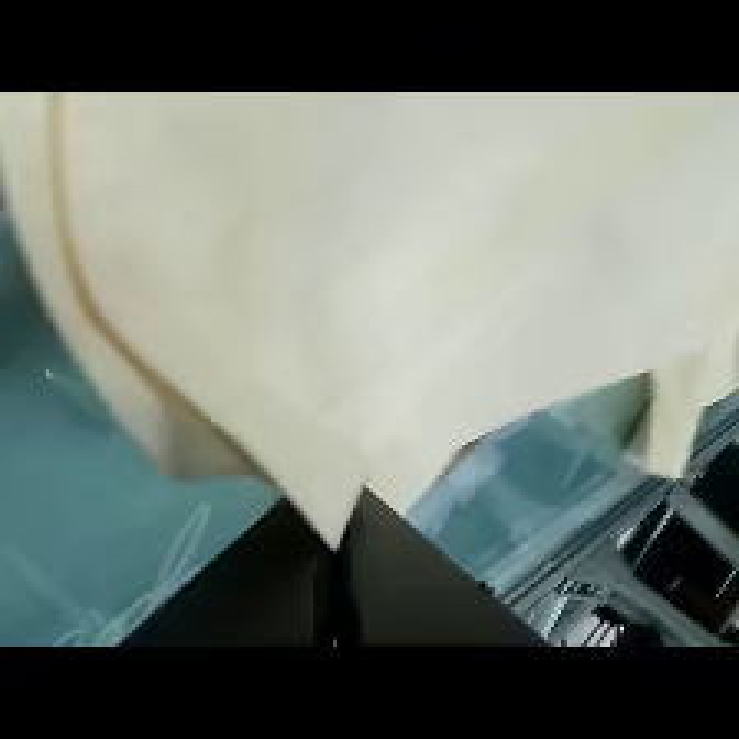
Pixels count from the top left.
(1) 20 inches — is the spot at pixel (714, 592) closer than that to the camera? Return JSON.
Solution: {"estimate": false}
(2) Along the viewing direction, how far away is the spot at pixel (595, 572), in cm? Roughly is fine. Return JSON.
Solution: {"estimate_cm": 59}
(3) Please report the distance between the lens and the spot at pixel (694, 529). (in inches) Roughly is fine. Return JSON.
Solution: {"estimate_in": 30}
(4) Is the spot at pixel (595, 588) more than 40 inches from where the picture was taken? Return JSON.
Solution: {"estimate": false}
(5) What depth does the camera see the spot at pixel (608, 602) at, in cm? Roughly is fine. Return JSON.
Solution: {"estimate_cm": 59}
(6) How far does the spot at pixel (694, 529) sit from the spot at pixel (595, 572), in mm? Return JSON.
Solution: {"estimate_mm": 224}
